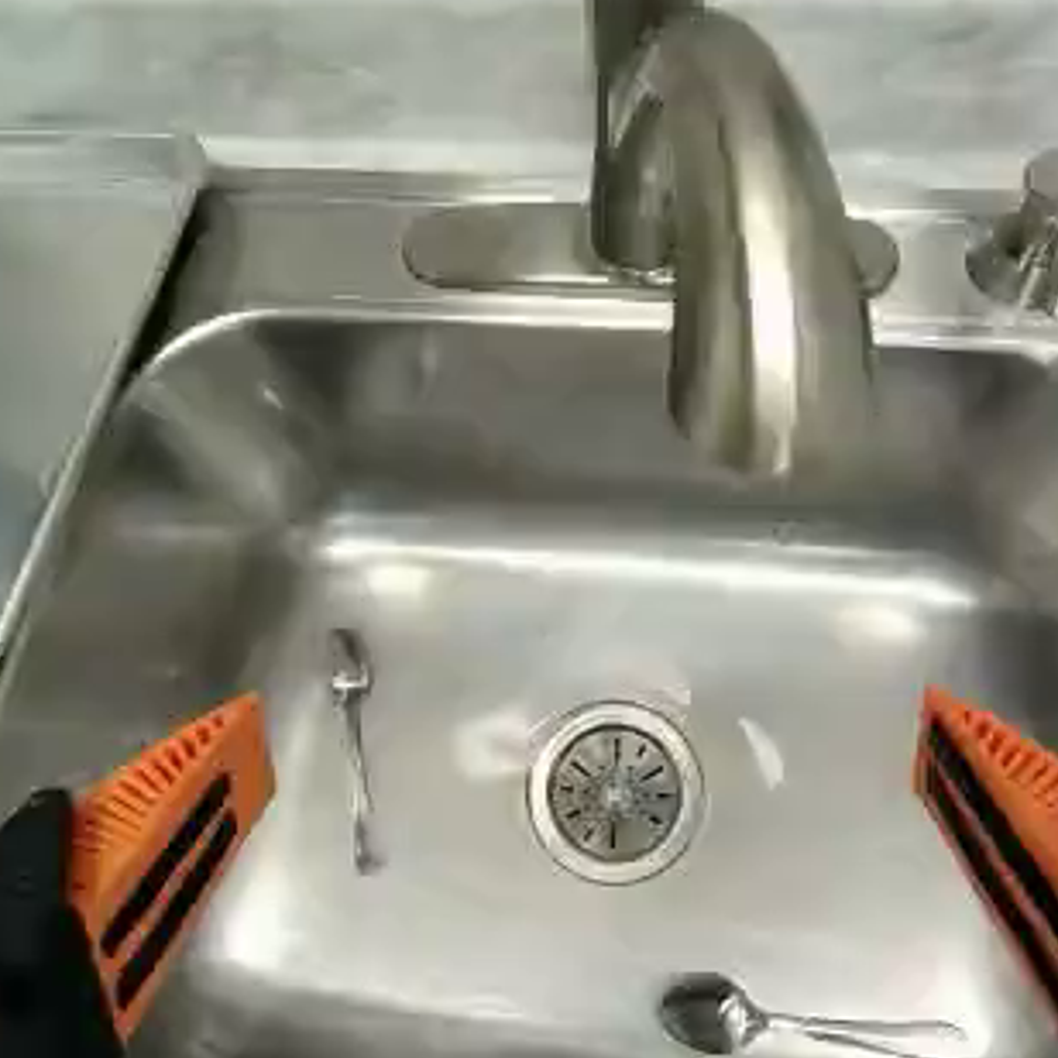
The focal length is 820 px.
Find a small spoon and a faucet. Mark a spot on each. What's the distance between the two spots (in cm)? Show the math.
Small spoon: pixel (709, 1015), depth ≈ 47.6 cm
Faucet: pixel (716, 190), depth ≈ 19.2 cm
Offset across the image ≈ 36.5 cm
Depth offset = 47.6 - 19.2 = 28.4 cm
Distance = √(offset across the image² + depth offset²) = √(36.5² + 28.4²) = 46.2 cm
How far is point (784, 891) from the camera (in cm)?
50.3
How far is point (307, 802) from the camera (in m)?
0.537
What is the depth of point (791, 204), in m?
0.186
